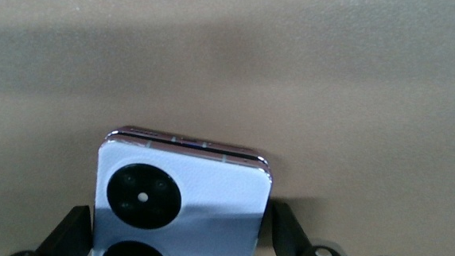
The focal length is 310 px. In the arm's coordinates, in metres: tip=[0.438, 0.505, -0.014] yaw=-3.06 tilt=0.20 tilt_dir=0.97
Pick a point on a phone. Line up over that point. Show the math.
Phone: at (180, 203)
Going straight down, the gripper lands at: (182, 210)
Offset right in the picture: about 0.005 m
Offset up in the picture: about 0.024 m
Picture right, in the arm's axes = (cos(yaw), sin(yaw)) = (cos(-3.06), sin(-3.06)) = (-0.997, -0.082)
Picture up, in the arm's axes = (-sin(yaw), cos(yaw)) = (0.082, -0.997)
Move = offset right * picture right + offset up * picture up = 0.005 * (-0.997, -0.082) + 0.024 * (0.082, -0.997) = (-0.003, -0.024) m
Target = tip + move = (0.438, 0.505) + (-0.003, -0.024) = (0.435, 0.481) m
Length of the move = sqrt((-0.003)^2 + (-0.024)^2) = 0.024 m
Lined up to begin with (within 0.02 m)? 0.024 >= 0.02, so no
